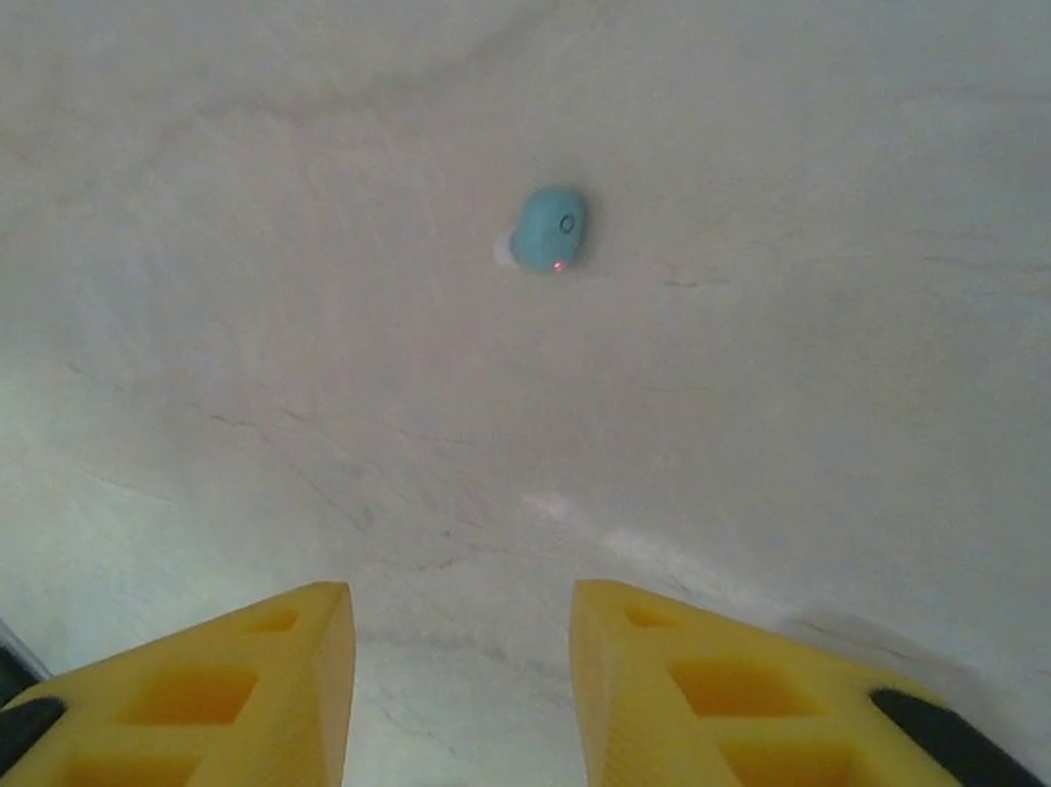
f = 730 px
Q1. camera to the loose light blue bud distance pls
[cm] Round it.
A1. Maybe 18cm.

